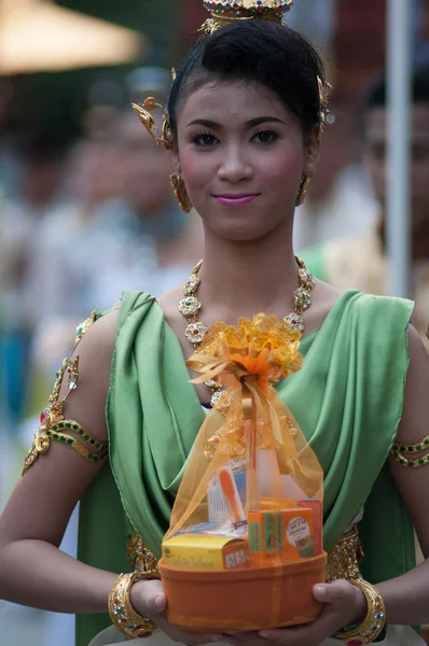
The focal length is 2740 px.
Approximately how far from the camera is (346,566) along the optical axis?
5.97 meters

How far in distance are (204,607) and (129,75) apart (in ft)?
43.7

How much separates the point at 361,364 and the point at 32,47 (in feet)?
46.3

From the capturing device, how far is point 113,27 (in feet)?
61.1

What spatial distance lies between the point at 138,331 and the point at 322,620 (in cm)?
112

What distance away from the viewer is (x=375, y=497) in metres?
6.19

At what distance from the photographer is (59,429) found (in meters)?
6.08

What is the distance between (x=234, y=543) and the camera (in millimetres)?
4988

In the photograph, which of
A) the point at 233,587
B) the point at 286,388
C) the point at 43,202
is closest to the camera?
the point at 233,587

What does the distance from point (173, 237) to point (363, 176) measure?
6.11 feet

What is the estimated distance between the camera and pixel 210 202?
5.91m

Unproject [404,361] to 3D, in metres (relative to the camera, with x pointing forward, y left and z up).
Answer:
(5.90, -0.41, -0.08)

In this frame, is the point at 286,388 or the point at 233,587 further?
the point at 286,388

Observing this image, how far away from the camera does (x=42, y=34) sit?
63.1 feet

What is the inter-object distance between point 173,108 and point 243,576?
1.53 m

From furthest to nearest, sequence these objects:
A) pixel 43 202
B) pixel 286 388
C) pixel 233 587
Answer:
1. pixel 43 202
2. pixel 286 388
3. pixel 233 587

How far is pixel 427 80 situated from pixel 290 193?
6000mm

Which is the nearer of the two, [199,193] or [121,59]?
[199,193]

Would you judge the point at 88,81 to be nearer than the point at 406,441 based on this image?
No

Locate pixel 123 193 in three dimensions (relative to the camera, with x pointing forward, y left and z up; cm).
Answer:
(1494, 50, 71)

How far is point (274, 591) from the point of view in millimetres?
5047

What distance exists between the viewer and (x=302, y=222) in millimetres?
14164

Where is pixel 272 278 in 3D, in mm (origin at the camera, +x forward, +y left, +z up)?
(6156, -130, 100)
